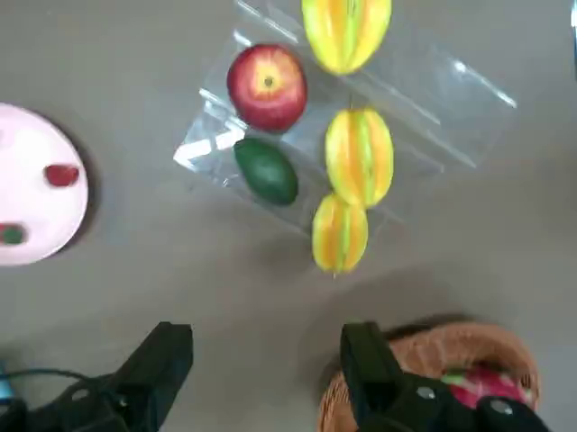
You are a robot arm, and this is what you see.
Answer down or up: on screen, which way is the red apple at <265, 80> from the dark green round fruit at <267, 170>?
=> up
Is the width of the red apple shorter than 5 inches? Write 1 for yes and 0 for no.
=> 1
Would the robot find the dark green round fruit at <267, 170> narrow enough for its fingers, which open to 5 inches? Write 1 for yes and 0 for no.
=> 1
